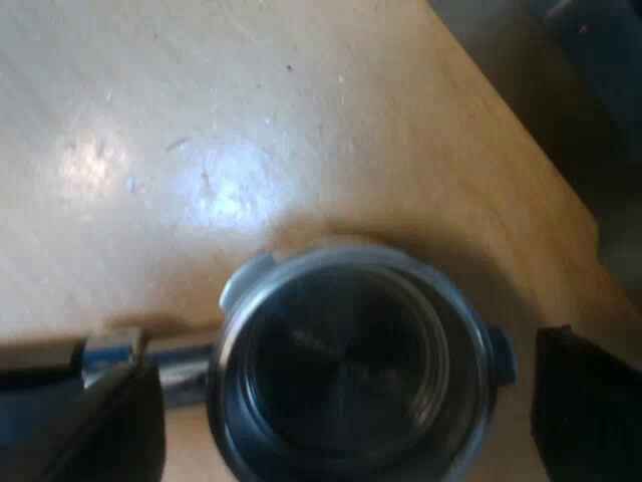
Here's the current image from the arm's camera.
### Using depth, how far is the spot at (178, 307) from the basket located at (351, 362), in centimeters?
approximately 5.0cm

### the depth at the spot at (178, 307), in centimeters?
approximately 16.1cm

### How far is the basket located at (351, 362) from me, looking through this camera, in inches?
approximately 5.5in

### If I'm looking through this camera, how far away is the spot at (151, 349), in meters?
approximately 0.148m

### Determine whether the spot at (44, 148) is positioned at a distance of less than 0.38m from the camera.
yes

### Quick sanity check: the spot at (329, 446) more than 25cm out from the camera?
no

